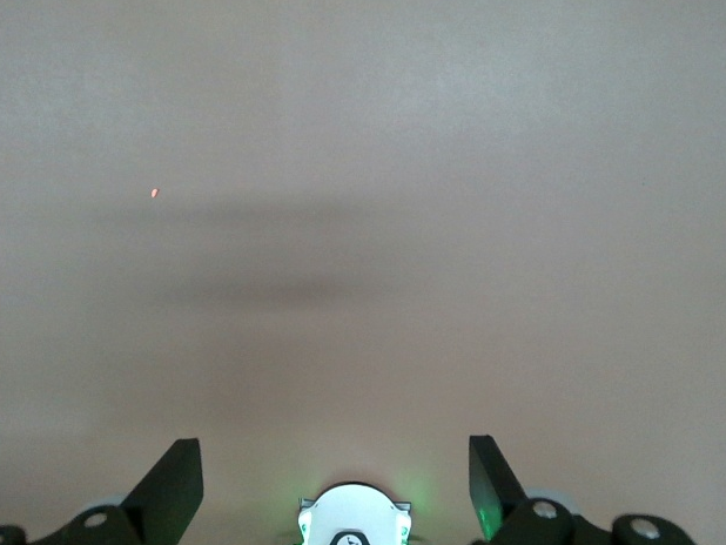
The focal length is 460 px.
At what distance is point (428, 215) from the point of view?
61.9 centimetres

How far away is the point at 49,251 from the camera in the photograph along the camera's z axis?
66.1 centimetres

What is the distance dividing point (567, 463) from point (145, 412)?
0.692 metres

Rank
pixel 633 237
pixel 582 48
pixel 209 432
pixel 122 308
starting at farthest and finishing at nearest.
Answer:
pixel 209 432, pixel 122 308, pixel 633 237, pixel 582 48

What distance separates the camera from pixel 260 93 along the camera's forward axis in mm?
583

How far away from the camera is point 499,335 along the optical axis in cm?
66.5

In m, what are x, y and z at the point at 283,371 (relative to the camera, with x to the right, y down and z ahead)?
(-0.122, 0.153, 0.700)

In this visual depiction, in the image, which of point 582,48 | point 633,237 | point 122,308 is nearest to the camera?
point 582,48

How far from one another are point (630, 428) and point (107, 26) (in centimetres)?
93.0

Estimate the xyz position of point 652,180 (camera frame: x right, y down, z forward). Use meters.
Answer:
(0.380, -0.121, 0.589)

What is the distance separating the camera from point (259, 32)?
0.562 metres

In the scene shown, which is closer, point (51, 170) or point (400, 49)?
point (400, 49)

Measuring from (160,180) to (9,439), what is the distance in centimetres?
54.0

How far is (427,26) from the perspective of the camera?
1.808 feet

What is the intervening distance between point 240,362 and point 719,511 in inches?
32.26

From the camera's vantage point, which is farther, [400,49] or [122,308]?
[122,308]

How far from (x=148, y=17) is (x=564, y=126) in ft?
1.766

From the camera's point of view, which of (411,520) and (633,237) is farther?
(411,520)

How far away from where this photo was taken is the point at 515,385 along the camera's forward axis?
2.256ft

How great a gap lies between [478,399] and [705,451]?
1.222 feet

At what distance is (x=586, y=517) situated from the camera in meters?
0.754

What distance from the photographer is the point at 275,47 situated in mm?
566

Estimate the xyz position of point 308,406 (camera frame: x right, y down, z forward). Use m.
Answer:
(-0.086, 0.213, 0.717)
